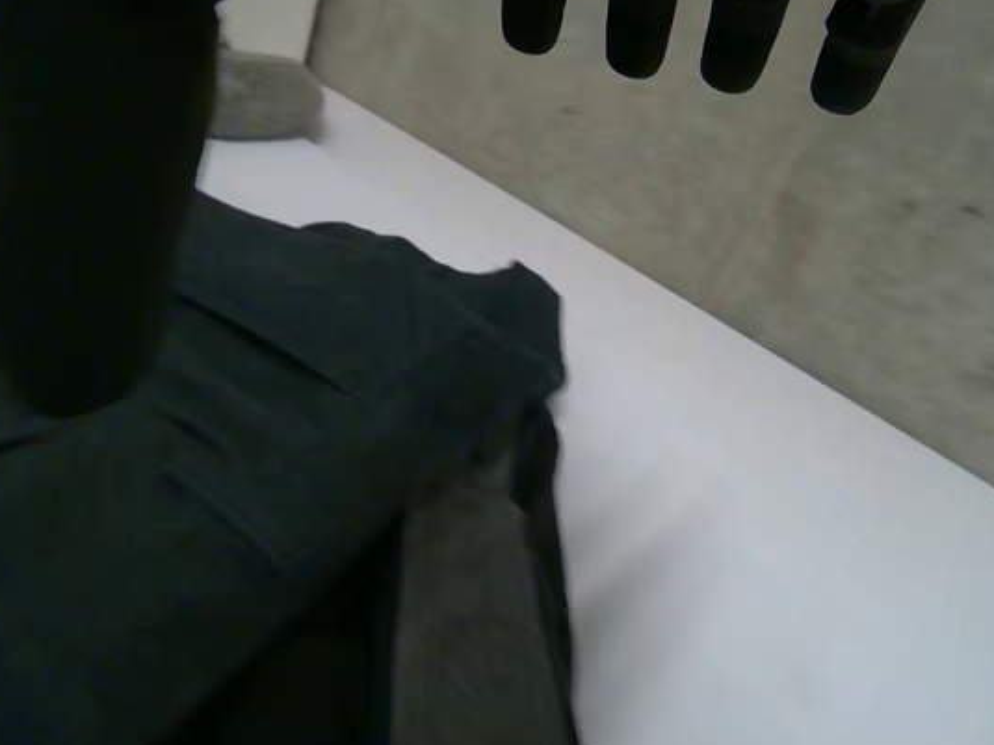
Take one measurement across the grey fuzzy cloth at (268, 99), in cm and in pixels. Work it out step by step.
Physical size ≈ 7.0 cm
Endpoints: (263, 140), (274, 56)
Apparent size = √((274 − 263)² + (140 − 56)²) = 85 px
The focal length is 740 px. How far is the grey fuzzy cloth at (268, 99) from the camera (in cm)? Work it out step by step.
Depth = focal length × physical size ÷ apparent size = 740 × 7.0 ÷ 85 = 60.9 cm
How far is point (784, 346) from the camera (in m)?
0.619
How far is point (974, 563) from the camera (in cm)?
42.5
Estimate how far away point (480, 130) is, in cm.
76.4
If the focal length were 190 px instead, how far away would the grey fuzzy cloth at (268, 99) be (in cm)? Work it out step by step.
Depth = focal length × physical size ÷ apparent size = 190 × 7.0 ÷ 85 = 15.6 cm
